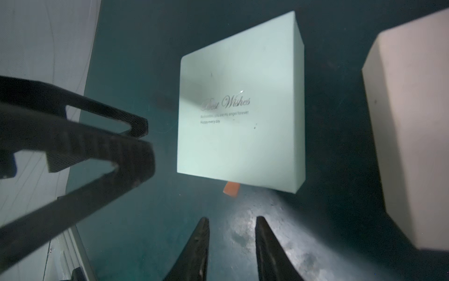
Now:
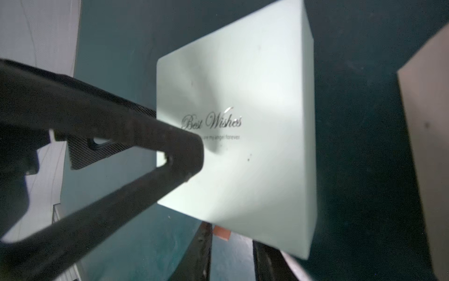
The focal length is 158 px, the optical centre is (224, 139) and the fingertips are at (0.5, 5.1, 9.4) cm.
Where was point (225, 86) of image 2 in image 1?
[238, 76]
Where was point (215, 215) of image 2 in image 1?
[228, 173]
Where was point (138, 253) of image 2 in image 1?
[148, 232]
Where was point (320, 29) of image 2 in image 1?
[309, 38]
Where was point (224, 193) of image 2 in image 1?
[235, 155]
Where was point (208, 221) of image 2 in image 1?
[222, 178]
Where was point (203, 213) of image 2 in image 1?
[218, 173]
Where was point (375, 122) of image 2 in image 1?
[347, 105]
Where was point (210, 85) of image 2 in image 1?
[226, 77]
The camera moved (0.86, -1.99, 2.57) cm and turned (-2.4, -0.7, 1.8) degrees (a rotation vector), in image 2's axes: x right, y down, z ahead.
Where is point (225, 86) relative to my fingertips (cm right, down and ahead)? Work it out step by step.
In image 1: (238, 76)
Lens distortion: small
Corrected for the turn = (238, 76) rotated by (2.4, 0.7, -1.8) degrees = (238, 68)
Parallax in y = 68 - 86 = -18 px
Pixels from centre = 68 - 139 = -71 px
Depth = (focal length · move down - pixels from centre · move ahead) / parallax = (158 · (-1.99) - (-71) · 2.57) / (-18) = (-314.42 - (-182.47)) / (-18) = -131.95 / (-18) = 7.3 cm
Right of the camera ≈ 0.0 cm
Down from the camera ≈ -2.3 cm
From the fingertips = (right, down, depth) - fingertips = (0.0, -2.3, 7.3) - (0.5, 5.1, 9.4) = (-0.5, -7.4, -2.1) cm
Would closing now pinch that exact spot? no
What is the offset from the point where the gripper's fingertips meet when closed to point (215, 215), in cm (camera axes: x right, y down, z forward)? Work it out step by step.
In image 1: (228, 173)
Lens distortion: small
Corrected for the turn = (228, 173) rotated by (2.4, 0.7, -1.8) degrees = (231, 166)
Parallax in y = 166 - 215 = -49 px
Pixels from centre = 166 - 139 = 27 px
Depth = (focal length · move down - pixels from centre · move ahead) / parallax = (158 · (-1.99) - 27 · 2.57) / (-49) = (-314.42 - 69.39) / (-49) = -383.81 / (-49) = 7.8 cm
Right of the camera ≈ -0.4 cm
Down from the camera ≈ 3.5 cm
From the fingertips = (right, down, depth) - fingertips = (-0.4, 3.5, 7.8) - (0.5, 5.1, 9.4) = (-0.9, -1.6, -1.6) cm
Would closing now pinch that exact spot? no
